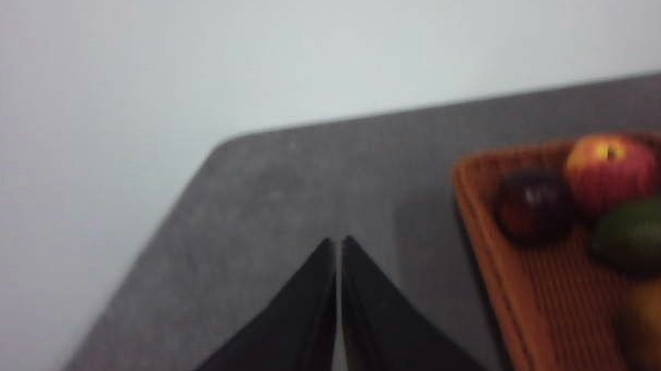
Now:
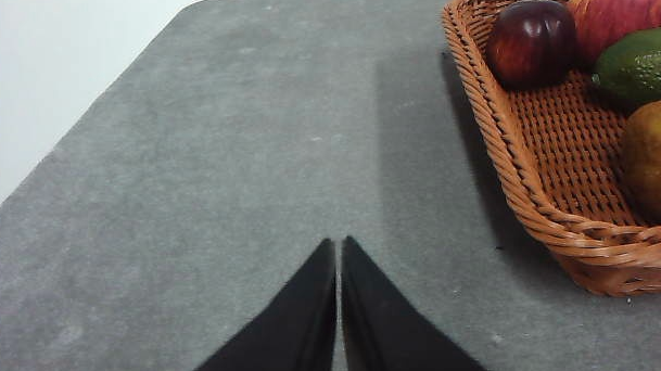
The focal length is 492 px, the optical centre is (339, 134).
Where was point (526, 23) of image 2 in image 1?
[528, 191]
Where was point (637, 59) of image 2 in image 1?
[630, 230]
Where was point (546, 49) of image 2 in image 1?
[547, 215]
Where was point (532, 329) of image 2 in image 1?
out of view
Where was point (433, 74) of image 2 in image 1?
[448, 223]
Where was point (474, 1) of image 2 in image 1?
[480, 163]
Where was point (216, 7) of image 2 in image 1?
[244, 144]
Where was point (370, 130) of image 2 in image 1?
hidden
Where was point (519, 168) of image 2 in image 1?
[531, 357]
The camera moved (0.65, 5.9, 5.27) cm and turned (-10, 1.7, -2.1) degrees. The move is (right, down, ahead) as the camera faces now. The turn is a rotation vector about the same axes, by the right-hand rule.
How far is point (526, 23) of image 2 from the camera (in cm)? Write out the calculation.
In image 1: (528, 191)
Lens distortion: small
With the camera's turn undone = (528, 191) rotated by (10, -1.7, 2.1) degrees = (510, 111)
Shift in y = 111 - 23 = 88 px
Pixels from centre = 111 - 134 = -23 px
Depth = (focal length * move down - pixels from centre * move ahead) / shift = (492 * 5.9 - (-23) * 5.27) / 88 = (2902.8 - (-121.21)) / 88 = 3024.01 / 88 = 34.4 cm
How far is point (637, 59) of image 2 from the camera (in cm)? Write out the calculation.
In image 1: (630, 230)
Lens distortion: small
With the camera's turn undone = (630, 230) rotated by (10, -1.7, 2.1) degrees = (603, 152)
Shift in y = 152 - 59 = 93 px
Pixels from centre = 152 - 134 = 18 px
Depth = (focal length * move down - pixels from centre * move ahead) / shift = (492 * 5.9 - 18 * 5.27) / 93 = (2902.8 - 94.86) / 93 = 2807.94 / 93 = 30.2 cm
